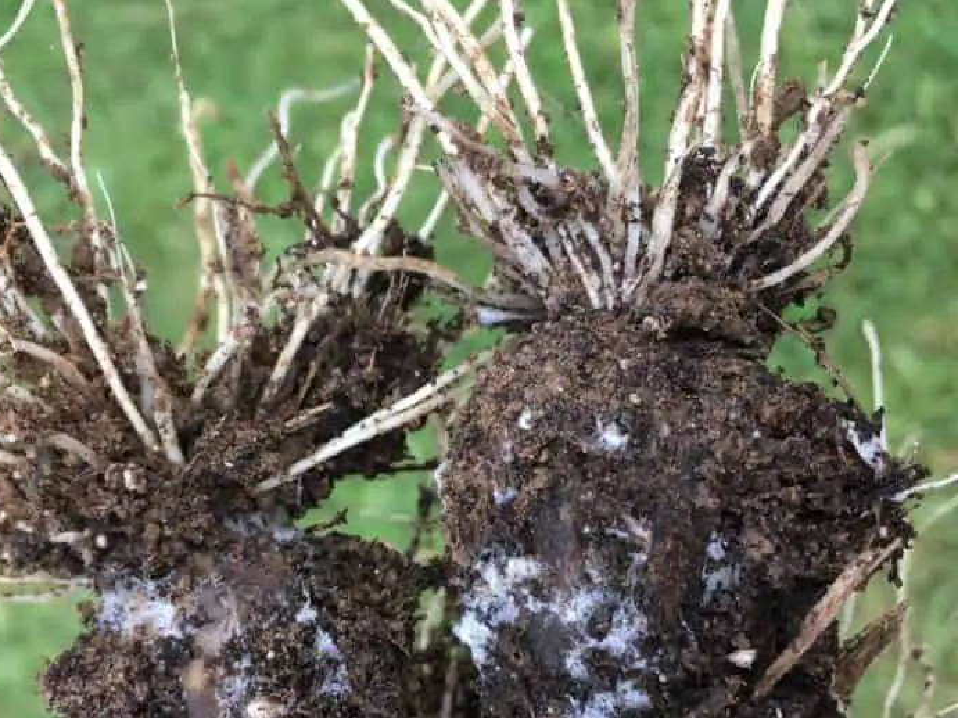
A ruler laid along the thin white root seen at (379, 423) would read about 2.5 centimetres.
The depth of the thin white root seen at (379, 423) is 16.3 centimetres.
Measured across, the thin white root seen at (379, 423) comes to 0.2 centimetres.
